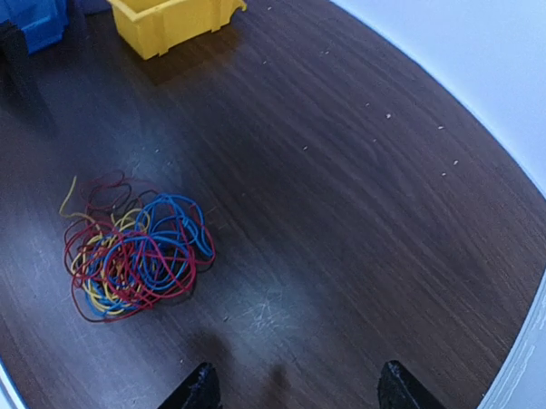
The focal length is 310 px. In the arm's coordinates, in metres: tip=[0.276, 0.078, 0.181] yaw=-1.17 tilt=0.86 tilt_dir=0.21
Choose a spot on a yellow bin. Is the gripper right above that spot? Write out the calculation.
Yellow bin: at (154, 26)
Going straight down, the gripper lands at: (257, 360)
Offset right in the picture ≈ -0.155 m
Offset up in the picture ≈ 0.355 m
Picture right, in the arm's axes = (cos(yaw), sin(yaw)) = (cos(-1.17), sin(-1.17)) = (0.390, -0.921)
Picture up, in the arm's axes = (-sin(yaw), cos(yaw)) = (0.921, 0.390)
Move = offset right × picture right + offset up × picture up = -0.155 × (0.390, -0.921) + 0.355 × (0.921, 0.390) = (0.267, 0.281) m
New position = tip + move = (0.276, 0.078) + (0.267, 0.281) = (0.543, 0.359) m
Length of the move = √(0.267² + 0.281²) = 0.388 m
Lined up (within 0.02 m)? 0.388 ≥ 0.02, so no
